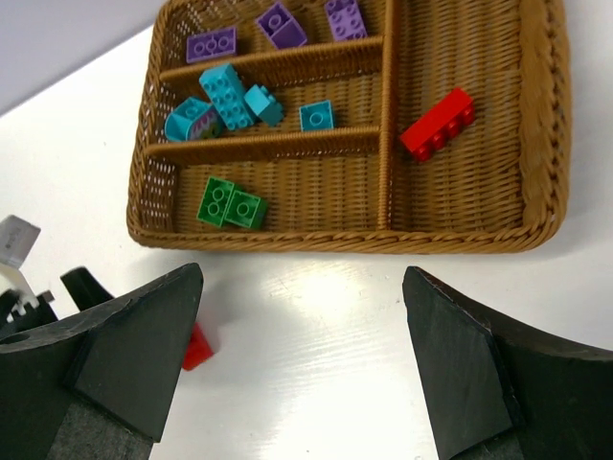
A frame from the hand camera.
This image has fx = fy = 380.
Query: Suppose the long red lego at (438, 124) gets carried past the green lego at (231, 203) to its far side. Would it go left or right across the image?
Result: left
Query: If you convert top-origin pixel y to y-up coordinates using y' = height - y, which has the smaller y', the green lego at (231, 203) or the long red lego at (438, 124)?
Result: the green lego
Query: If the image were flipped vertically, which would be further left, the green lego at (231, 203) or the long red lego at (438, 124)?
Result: the green lego
